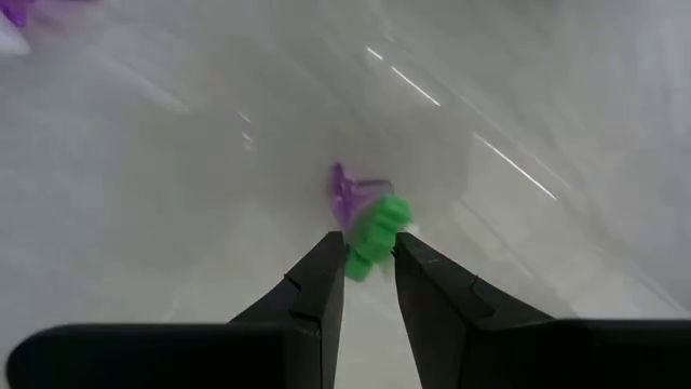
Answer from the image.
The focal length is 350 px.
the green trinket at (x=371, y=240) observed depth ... 0.118 meters
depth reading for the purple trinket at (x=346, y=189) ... 0.125 meters
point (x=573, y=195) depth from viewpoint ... 0.133 meters
